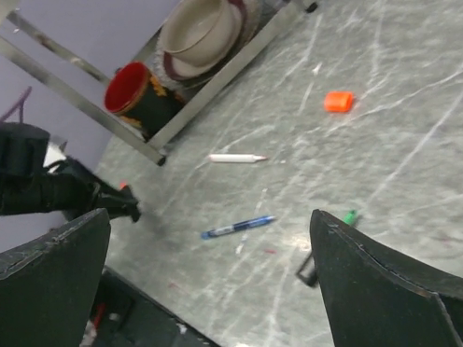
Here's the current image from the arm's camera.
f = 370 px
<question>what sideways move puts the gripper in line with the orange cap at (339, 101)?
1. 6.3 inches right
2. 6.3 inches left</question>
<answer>1.</answer>
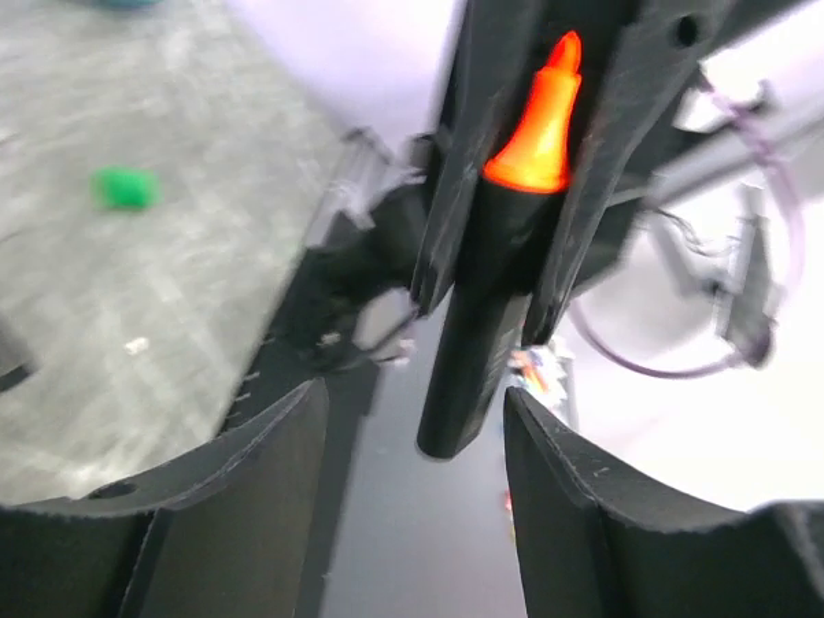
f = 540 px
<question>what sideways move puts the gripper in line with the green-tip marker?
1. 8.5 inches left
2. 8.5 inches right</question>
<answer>1.</answer>
